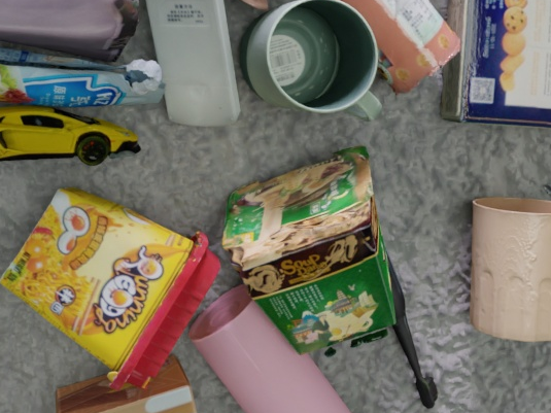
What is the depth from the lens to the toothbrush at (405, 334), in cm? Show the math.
Edges: (388, 259), (437, 398)
True size across the view ~ 12.1 cm
Size in pixels = sqrt((437 - 388)**2 + (398 - 259)**2) = 147 px
Focal length ~ 950 px
Depth = focal length * true size / size in pixels = 950 * 12.1 / 147 = 78.2 cm
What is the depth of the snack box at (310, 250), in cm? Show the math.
Edges: (289, 171), (324, 350)
True size across the view ~ 13.8 cm
Size in pixels = sqrt((324 - 289)**2 + (350 - 171)**2) = 182 px
Depth = focal length * true size / size in pixels = 950 * 13.8 / 182 = 72.0 cm
